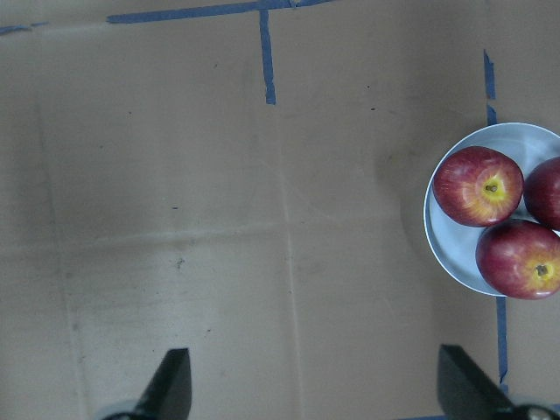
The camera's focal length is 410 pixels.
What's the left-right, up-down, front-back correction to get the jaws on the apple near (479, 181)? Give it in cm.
16.8 right, 6.3 up, 22.3 forward
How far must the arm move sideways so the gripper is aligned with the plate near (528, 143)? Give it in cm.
24.7 right
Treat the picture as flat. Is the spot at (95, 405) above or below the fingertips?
below
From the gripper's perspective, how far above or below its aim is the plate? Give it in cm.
10.1 up
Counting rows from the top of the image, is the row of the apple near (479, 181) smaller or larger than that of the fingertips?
smaller
